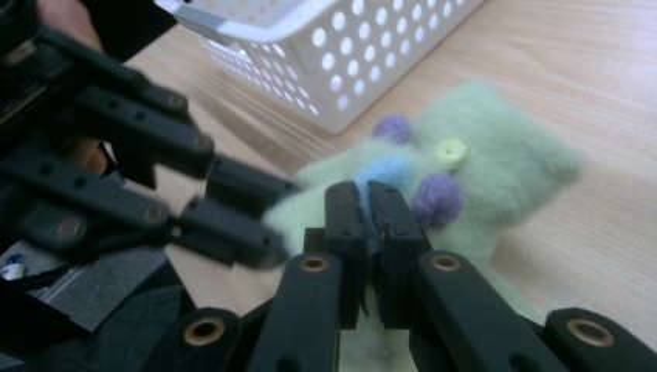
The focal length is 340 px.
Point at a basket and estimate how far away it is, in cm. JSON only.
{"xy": [323, 51], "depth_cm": 18.3}
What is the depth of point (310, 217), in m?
0.102
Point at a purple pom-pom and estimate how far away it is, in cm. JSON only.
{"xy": [436, 205], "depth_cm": 9.0}
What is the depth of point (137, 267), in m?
1.124
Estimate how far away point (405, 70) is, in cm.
23.6
